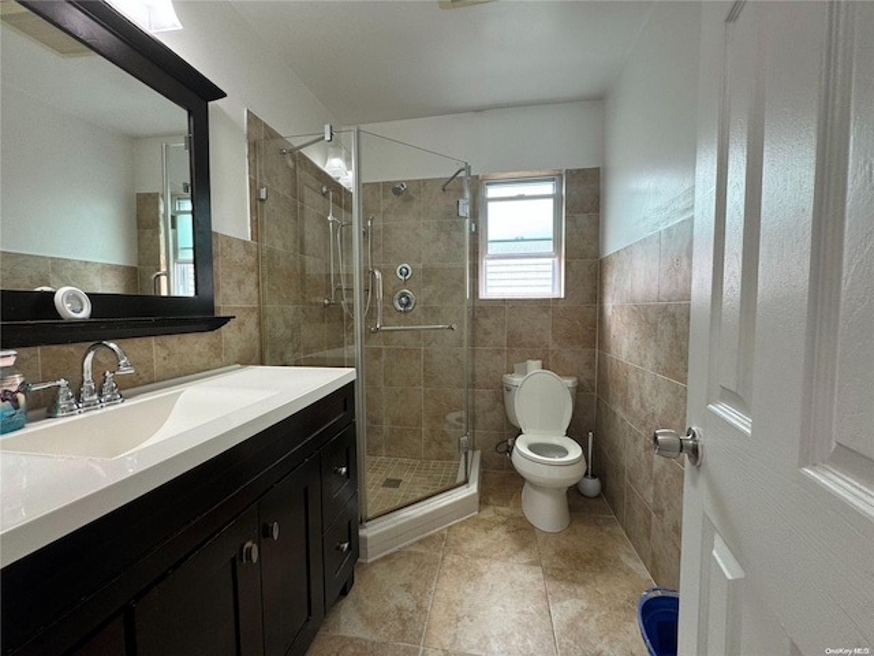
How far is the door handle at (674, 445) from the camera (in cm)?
62.5
